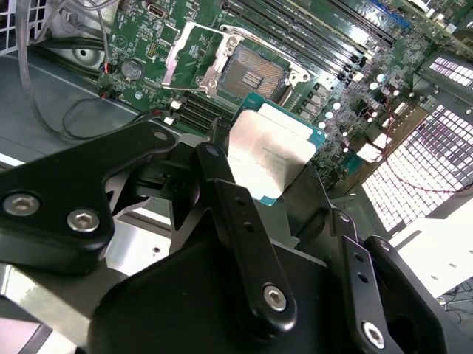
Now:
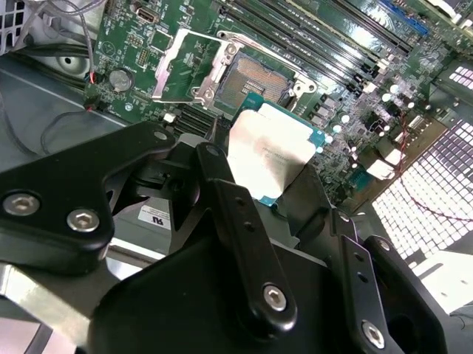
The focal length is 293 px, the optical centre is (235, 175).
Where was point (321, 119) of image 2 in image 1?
[315, 106]
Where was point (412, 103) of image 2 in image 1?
[397, 91]
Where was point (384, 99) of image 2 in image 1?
[372, 87]
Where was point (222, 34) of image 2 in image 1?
[224, 28]
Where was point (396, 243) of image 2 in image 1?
[383, 218]
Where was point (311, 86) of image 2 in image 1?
[305, 76]
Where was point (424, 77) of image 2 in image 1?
[408, 67]
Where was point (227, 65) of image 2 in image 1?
[228, 56]
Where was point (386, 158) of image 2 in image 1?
[374, 142]
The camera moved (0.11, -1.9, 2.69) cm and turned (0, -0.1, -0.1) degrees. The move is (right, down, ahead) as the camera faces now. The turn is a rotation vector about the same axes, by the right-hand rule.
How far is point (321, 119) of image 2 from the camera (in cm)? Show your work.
Match in image 1: (315, 106)
Lens distortion: small
Corrected for the turn = (315, 106) rotated by (0, 0.1, 0.1) degrees = (316, 106)
Shift in y = 106 - 119 = -13 px
Pixels from centre = 106 - 175 = -69 px
Depth = (focal length × move down - pixels from centre × move ahead) / shift = (293 × (-1.9) - (-69) × 2.69) / (-13) = (-556.7 - (-185.61)) / (-13) = -371.09 / (-13) = 28.5 cm
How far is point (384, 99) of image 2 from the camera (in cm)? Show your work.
Match in image 1: (372, 87)
Lens distortion: small
Corrected for the turn = (372, 87) rotated by (0, 0.1, 0.1) degrees = (373, 87)
Shift in y = 87 - 99 = -12 px
Pixels from centre = 87 - 175 = -88 px
Depth = (focal length × move down - pixels from centre × move ahead) / shift = (293 × (-1.9) - (-88) × 2.69) / (-12) = (-556.7 - (-236.72)) / (-12) = -319.98 / (-12) = 26.7 cm
